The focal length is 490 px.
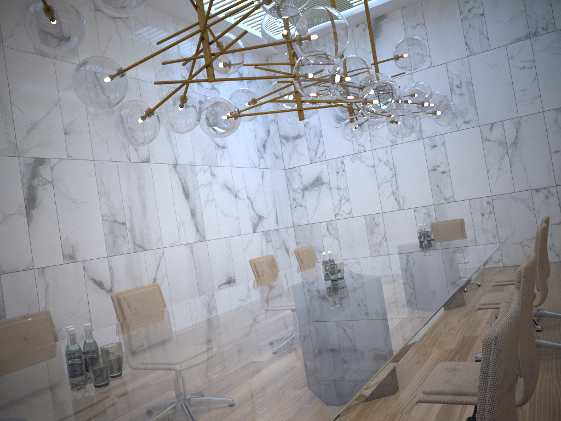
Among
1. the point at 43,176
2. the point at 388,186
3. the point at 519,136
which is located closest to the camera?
the point at 43,176

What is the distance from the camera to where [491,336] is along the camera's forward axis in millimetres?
1129

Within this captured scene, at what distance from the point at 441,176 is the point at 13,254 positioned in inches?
275

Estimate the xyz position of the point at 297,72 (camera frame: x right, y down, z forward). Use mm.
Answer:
(97, -803, 2832)

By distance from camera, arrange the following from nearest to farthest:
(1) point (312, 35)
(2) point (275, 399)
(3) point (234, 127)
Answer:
(2) point (275, 399) < (1) point (312, 35) < (3) point (234, 127)

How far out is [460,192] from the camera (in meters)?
8.78

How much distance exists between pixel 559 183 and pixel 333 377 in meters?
7.99

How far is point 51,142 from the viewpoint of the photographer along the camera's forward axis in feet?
18.9

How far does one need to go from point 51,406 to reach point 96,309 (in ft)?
15.3

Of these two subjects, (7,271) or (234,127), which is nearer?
(234,127)

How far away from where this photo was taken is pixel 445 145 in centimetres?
887

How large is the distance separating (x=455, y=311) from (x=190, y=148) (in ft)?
15.4

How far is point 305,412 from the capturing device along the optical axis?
1184mm

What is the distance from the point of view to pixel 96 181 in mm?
6231

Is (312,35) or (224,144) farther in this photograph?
(224,144)

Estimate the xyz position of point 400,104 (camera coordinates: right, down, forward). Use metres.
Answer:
(0.79, -0.69, 3.19)

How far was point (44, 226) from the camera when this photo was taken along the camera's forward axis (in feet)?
18.1

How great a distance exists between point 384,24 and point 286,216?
14.0 ft

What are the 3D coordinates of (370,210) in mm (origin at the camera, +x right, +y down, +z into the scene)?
(1778, -5, 9642)

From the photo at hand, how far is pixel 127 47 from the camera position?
7.05 meters

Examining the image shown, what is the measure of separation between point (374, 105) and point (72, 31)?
5.97 feet

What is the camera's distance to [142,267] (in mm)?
6670

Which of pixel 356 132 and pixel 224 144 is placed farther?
pixel 224 144
